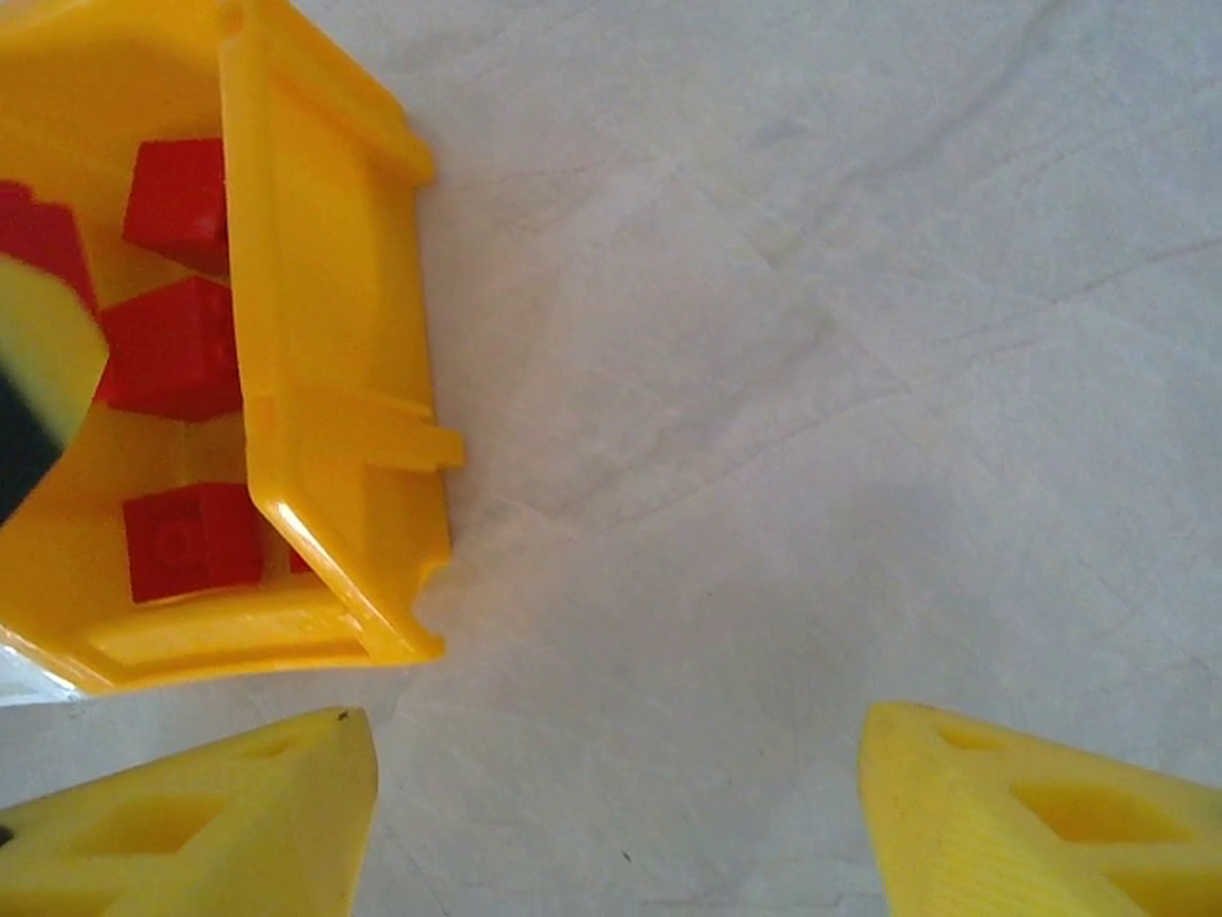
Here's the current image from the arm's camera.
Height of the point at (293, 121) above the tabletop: 6 centimetres
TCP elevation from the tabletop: 10 centimetres
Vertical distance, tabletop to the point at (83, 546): 4 centimetres
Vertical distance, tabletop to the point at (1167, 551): 0 centimetres
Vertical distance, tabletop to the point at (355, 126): 4 centimetres
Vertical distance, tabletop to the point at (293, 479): 8 centimetres
